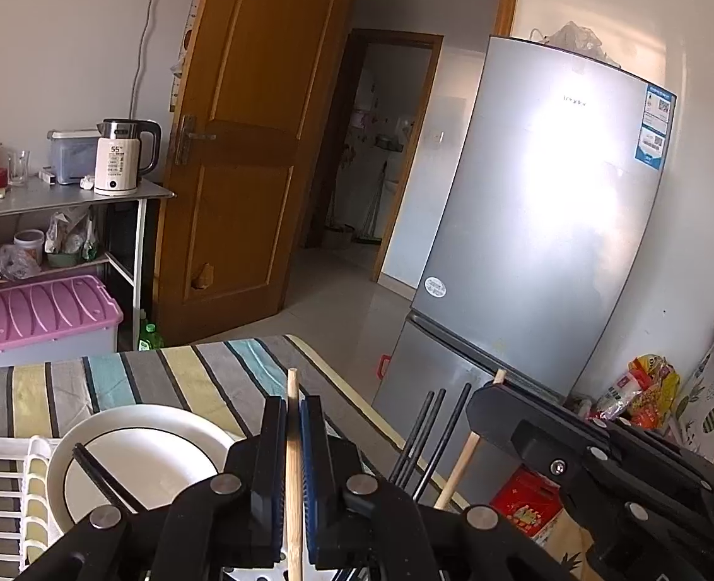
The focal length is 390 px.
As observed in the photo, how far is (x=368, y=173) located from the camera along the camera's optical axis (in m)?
3.829

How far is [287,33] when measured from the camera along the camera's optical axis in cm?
133.5

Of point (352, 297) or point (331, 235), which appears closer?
point (352, 297)

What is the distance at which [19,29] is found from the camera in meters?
0.720

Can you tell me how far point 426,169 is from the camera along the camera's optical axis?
9.013 feet

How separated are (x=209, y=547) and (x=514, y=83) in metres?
0.991

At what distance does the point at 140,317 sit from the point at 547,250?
1355 millimetres

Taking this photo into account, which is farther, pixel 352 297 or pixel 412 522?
pixel 352 297

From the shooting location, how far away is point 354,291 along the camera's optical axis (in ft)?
9.259

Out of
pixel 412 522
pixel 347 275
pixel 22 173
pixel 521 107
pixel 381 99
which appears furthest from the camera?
pixel 381 99

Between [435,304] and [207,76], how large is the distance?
1.075 meters

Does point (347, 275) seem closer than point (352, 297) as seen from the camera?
No

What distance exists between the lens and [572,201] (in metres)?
0.761

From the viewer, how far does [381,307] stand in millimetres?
2703

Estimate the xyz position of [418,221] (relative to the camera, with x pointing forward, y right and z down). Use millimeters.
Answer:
(2891, 472, -514)

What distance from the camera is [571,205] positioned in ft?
2.513

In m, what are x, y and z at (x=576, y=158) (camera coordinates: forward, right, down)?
(0.734, 0.501, -0.292)

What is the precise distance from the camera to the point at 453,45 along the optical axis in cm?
231.9

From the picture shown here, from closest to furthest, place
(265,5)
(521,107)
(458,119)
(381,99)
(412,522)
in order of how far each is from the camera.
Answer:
(412,522) → (521,107) → (265,5) → (458,119) → (381,99)

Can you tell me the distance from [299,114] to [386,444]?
1545mm

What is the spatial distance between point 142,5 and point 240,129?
715 millimetres

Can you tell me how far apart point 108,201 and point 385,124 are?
329.2 centimetres

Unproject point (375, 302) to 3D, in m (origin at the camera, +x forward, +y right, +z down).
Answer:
(2.748, 0.132, 0.082)
